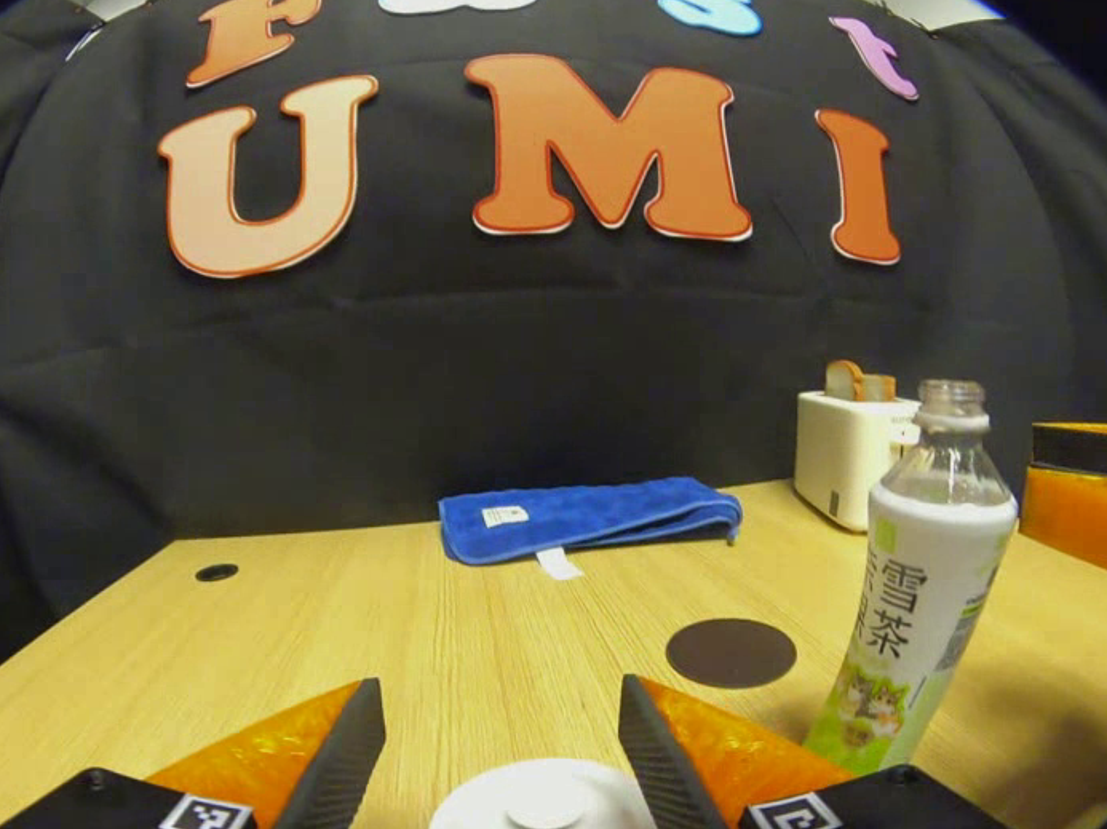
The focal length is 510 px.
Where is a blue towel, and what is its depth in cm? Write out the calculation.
Position in the image: (505, 523)
Endpoints: (441, 532), (738, 502)
Size in pixels = sqrt((738 - 441)^2 + (532 - 502)^2) = 299 px
True size ≈ 33.9 cm
Distance from the camera = focal length * true size / size in pixels = 510 * 33.9 / 299 = 57.8 cm
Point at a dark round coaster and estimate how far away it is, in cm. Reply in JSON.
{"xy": [732, 654], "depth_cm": 29.1}
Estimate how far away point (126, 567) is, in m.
0.630
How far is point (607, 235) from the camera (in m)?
0.538
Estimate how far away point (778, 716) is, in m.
0.218
